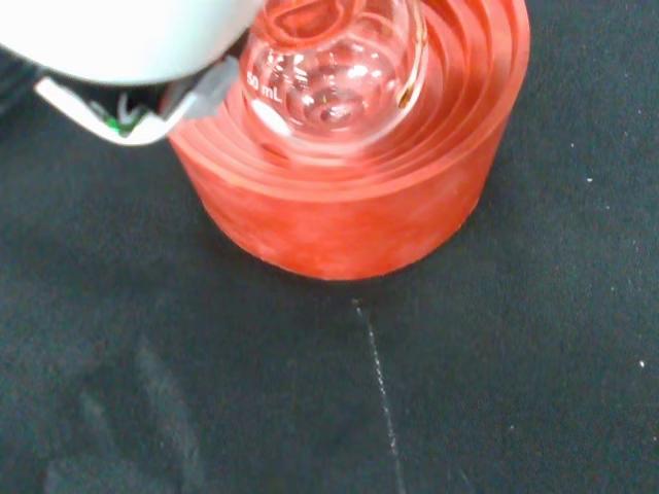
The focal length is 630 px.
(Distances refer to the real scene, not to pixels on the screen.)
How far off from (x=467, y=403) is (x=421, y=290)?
3.2 cm

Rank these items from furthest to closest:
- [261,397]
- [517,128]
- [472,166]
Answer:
[517,128]
[261,397]
[472,166]

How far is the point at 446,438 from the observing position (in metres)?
0.159

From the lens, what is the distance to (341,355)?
168 millimetres

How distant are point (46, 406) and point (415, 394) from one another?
0.318 ft

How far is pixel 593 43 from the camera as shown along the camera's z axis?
0.662ft

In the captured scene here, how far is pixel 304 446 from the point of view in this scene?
0.160m

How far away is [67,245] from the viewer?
0.609ft

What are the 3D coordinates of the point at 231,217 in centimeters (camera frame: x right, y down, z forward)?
(-2.5, -0.8, 15.9)

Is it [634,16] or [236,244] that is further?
[634,16]

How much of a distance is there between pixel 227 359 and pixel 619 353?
0.103 m

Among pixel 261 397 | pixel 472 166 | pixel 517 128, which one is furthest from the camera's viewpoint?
pixel 517 128

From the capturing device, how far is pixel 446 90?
150mm

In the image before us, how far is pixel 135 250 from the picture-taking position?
0.184m

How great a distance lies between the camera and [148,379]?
169 millimetres

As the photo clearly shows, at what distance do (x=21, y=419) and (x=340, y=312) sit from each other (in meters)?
0.089

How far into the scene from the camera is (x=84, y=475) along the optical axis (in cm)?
16.0

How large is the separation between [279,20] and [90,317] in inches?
3.78

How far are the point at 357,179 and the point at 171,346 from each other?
73 mm

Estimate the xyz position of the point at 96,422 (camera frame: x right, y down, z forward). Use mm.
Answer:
(-61, 46, 165)

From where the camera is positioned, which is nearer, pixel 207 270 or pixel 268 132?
pixel 268 132

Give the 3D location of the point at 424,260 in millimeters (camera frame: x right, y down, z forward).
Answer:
(26, 4, 176)

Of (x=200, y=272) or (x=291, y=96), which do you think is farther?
(x=200, y=272)
